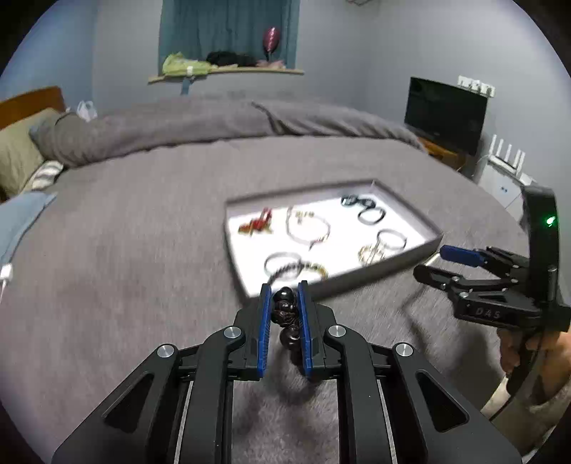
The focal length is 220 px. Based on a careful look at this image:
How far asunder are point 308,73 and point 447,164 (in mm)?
1753

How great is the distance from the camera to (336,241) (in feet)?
1.010

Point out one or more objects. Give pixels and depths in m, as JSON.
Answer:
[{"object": "dark screen", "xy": [446, 111], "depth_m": 1.058}]

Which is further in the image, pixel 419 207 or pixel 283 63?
pixel 283 63

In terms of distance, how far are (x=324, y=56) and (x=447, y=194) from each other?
92.63 inches

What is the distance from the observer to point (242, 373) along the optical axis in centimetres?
6.3

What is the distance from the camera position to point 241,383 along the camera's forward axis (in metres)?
0.149

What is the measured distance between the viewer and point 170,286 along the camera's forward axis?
23.5 cm

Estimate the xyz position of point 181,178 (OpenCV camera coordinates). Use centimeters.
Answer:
(-24.6, -13.5, 46.5)

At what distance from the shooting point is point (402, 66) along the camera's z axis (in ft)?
4.626

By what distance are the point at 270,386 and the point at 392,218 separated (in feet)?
1.074

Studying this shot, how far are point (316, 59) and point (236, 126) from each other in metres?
2.014

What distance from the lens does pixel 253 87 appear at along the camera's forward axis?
1.889 metres

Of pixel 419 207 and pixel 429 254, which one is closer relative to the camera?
pixel 429 254

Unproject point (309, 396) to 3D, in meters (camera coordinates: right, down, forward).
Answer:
(0.019, 0.132, 0.144)

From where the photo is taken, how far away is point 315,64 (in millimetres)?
1889

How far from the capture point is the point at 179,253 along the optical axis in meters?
0.279

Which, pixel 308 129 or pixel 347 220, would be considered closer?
pixel 347 220
